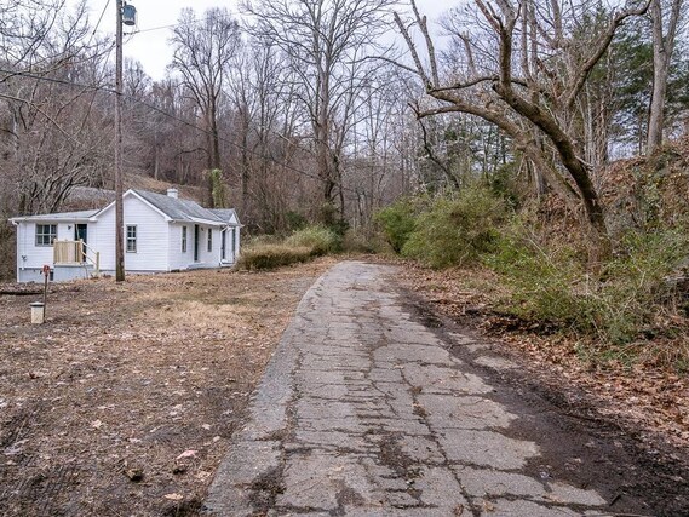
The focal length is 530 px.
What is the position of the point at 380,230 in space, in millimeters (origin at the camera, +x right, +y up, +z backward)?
(2075, 1602, -30495)

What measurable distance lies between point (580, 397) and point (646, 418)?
590mm

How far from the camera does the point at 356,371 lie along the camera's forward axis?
207 inches

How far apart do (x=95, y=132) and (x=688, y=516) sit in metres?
28.3

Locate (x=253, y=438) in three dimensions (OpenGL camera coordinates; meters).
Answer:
(-0.59, -1.17, -3.42)

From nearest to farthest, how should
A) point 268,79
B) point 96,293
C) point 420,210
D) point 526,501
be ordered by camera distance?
1. point 526,501
2. point 96,293
3. point 420,210
4. point 268,79

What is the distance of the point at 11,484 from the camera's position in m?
2.66

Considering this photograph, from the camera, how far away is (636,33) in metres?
18.3

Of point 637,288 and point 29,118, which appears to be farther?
point 29,118

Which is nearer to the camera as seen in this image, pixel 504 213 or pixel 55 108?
pixel 504 213

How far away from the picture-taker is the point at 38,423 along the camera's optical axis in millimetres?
3498

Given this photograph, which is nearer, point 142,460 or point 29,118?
point 142,460

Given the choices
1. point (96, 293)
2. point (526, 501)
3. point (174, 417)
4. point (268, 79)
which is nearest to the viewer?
point (526, 501)

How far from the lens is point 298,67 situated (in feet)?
96.7

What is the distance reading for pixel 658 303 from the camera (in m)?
5.86

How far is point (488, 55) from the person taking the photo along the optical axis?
13793 mm

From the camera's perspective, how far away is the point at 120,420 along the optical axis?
364cm

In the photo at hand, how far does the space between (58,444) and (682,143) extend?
13285mm

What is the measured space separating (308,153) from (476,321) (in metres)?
25.6

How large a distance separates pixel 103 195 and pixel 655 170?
2829 cm

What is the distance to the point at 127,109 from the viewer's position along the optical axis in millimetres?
32869

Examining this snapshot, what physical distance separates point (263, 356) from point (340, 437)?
247 centimetres

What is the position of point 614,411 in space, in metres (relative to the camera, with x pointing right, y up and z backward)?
(2.13, -1.21, -4.25)
